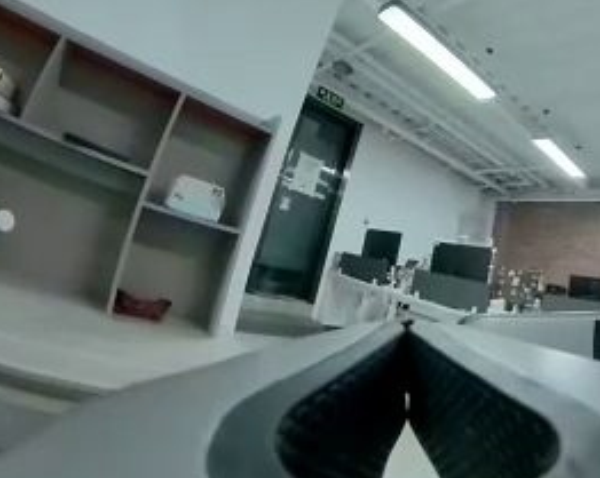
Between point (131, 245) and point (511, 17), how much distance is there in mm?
2746

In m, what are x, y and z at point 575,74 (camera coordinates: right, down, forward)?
(2.371, -1.383, 2.132)

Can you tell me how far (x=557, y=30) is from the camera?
1779 mm

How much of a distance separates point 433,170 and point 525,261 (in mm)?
2220

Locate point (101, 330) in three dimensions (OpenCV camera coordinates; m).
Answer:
(-0.426, 0.204, 0.756)

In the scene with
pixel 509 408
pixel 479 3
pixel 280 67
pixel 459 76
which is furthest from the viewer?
pixel 459 76

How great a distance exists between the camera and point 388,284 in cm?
365.1

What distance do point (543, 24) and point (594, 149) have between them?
2481 millimetres

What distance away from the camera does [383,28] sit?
2585 mm

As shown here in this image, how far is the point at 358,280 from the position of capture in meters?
4.02

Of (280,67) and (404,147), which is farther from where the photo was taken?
(404,147)

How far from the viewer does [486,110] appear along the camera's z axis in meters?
3.32

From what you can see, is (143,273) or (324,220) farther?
(324,220)

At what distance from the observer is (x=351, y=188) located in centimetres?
454.6

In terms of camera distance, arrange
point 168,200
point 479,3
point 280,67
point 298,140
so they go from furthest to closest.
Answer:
point 298,140 > point 479,3 > point 280,67 > point 168,200

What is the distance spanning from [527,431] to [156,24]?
3.853ft

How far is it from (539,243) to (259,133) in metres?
5.47

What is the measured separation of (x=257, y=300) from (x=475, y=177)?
3.72m

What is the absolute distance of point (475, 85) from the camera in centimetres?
230.5

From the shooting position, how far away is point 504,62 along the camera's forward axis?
243.4 cm

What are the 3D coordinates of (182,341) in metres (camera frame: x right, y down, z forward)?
(-0.282, 0.246, 0.858)

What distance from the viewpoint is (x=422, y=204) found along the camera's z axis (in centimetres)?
499.4

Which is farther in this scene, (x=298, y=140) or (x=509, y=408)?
(x=298, y=140)
